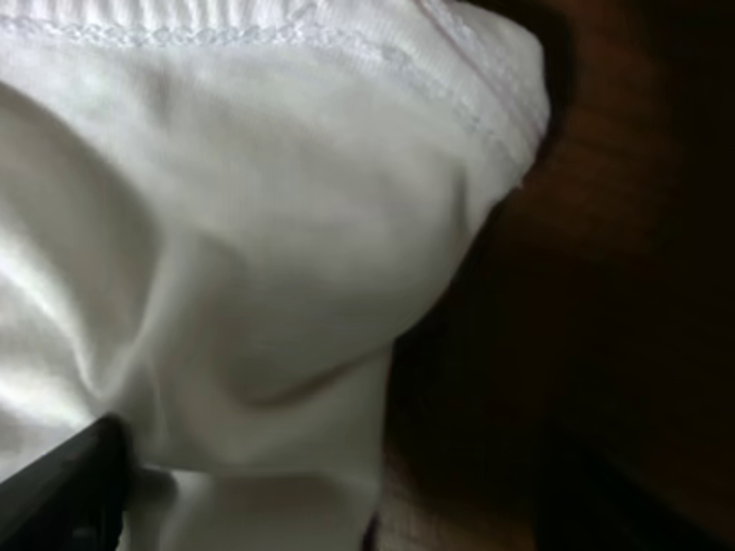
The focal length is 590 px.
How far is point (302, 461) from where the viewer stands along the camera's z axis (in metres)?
0.10

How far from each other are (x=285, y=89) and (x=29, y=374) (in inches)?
2.62

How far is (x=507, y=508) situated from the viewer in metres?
0.10

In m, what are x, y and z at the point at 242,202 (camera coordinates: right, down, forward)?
(-0.021, -0.012, 0.097)

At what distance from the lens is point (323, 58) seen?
94 millimetres

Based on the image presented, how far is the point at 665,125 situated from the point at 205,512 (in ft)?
0.32

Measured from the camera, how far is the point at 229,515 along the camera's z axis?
100 millimetres

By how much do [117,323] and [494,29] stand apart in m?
0.08

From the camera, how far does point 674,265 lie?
9.8 cm

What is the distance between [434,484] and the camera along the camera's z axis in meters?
0.10

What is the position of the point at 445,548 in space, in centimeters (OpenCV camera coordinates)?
(1.3, 4.8, 10.5)

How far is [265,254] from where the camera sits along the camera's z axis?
0.10 m

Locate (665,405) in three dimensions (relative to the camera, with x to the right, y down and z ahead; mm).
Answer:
(48, 21, 100)

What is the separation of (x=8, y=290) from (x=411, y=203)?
71mm

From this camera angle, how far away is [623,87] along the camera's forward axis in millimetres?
96

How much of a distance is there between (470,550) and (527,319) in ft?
0.14

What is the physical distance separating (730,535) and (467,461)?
4.3 centimetres

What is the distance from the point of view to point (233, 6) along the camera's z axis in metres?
0.09
